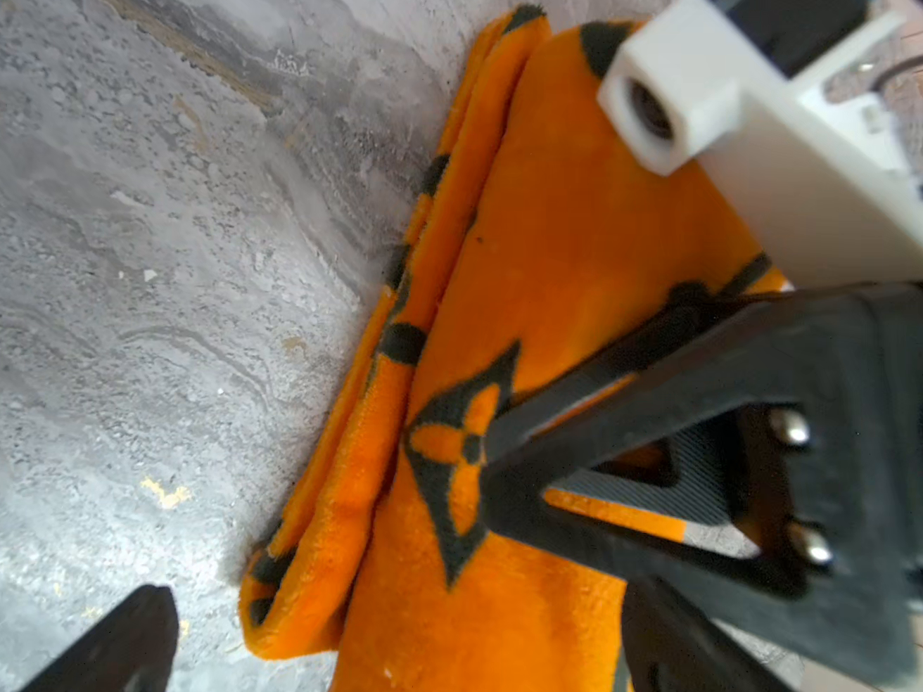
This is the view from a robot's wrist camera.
fingers -> the fabric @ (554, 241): lateral, vertical, depth? I need it in inches. Digits only. Use signs: + is right and up and forward. Answer: [1.7, 1.8, 2.8]
